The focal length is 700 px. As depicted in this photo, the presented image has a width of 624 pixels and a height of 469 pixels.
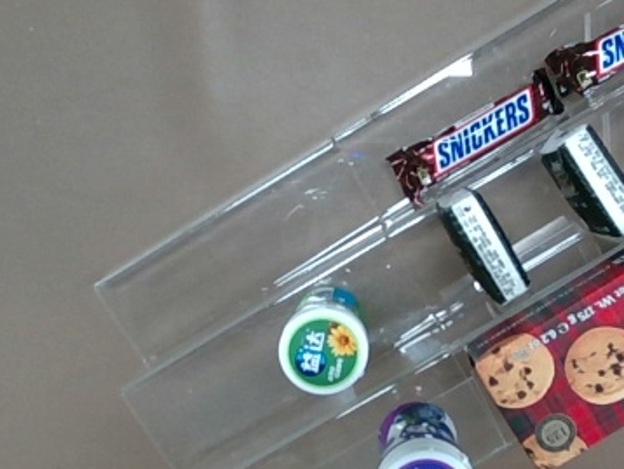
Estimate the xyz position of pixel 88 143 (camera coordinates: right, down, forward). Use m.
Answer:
(-0.180, -0.073, 0.588)

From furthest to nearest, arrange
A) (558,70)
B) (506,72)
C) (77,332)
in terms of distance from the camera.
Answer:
(77,332) → (506,72) → (558,70)

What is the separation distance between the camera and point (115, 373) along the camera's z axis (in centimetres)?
60.5

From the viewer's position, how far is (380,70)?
0.56 m

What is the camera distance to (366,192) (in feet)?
1.87

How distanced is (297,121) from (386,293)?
160mm

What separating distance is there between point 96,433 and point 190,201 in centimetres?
21.8

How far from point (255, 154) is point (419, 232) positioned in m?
0.15

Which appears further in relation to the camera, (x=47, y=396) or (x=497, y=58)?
(x=47, y=396)

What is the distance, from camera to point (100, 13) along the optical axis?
580 millimetres

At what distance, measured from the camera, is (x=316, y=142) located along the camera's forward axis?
570 millimetres

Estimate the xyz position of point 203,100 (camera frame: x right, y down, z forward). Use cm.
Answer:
(-8.7, -10.9, 57.7)

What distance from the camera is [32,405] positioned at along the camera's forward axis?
61.6 centimetres

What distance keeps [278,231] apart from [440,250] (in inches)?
5.34

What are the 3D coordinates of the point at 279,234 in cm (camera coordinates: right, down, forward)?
(-2.6, 0.0, 57.8)

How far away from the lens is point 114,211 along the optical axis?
0.59 m

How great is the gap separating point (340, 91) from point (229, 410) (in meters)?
0.28

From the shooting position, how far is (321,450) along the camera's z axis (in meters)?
0.51

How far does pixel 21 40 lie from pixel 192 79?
137 millimetres

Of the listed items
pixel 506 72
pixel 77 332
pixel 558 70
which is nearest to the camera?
pixel 558 70

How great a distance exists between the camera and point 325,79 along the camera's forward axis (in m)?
0.57

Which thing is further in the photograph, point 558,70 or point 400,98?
point 400,98

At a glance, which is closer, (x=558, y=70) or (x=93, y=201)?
(x=558, y=70)
